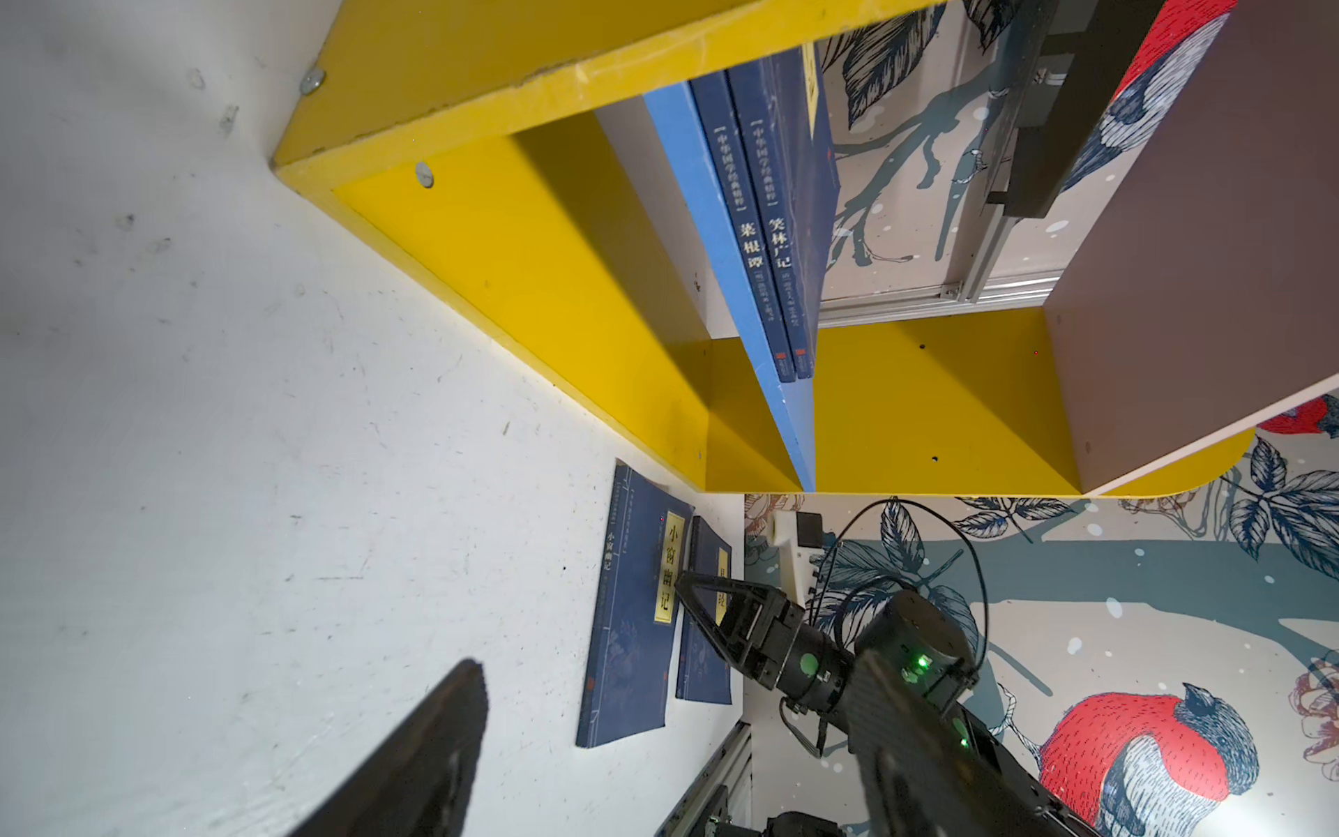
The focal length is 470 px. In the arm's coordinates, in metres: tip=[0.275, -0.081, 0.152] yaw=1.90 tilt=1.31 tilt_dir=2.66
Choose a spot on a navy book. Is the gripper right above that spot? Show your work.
Navy book: at (625, 692)
Where the gripper would land: (219, 638)
Error right in the picture ≈ 0.277 m
Error up in the picture ≈ -0.081 m
Picture right, in the arm's axes = (cos(yaw), sin(yaw)) = (cos(1.90), sin(1.90)) = (-0.323, 0.946)
Picture up, in the arm's axes = (-sin(yaw), cos(yaw)) = (-0.946, -0.323)
Move = error right × picture right + error up × picture up = 0.277 × (-0.323, 0.946) + (-0.081) × (-0.946, -0.323) = (-0.013, 0.288) m
Target = tip + move = (0.275, -0.081) + (-0.013, 0.288) = (0.262, 0.207) m
Distance to move = √((-0.013)² + 0.288²) = 0.288 m
Lined up (within 0.02 m)? 0.288 ≥ 0.02, so no
